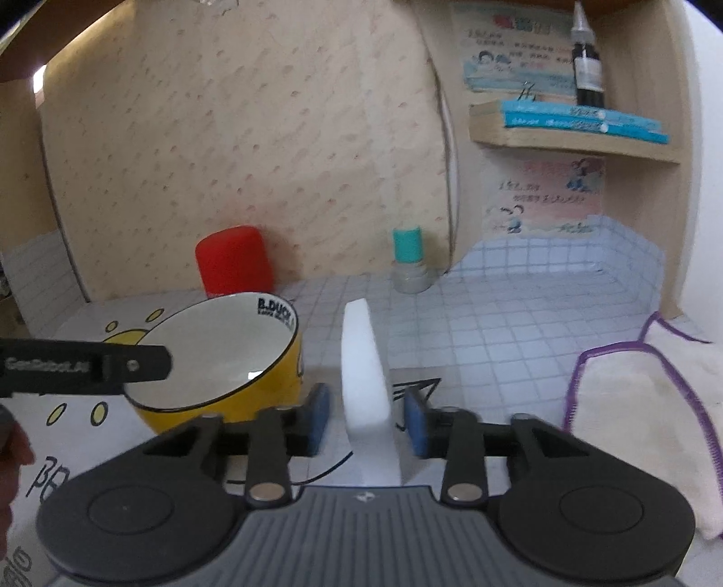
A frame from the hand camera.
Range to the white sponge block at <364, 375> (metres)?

0.121 metres

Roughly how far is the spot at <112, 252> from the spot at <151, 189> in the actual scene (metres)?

0.146 metres

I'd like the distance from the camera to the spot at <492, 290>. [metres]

0.324 metres

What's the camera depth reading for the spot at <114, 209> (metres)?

0.374 metres

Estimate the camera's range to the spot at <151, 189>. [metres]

0.359 metres

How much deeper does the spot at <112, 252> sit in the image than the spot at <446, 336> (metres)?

0.141 metres

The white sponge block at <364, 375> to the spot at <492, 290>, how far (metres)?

0.246 metres

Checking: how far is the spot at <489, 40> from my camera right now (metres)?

0.224 metres

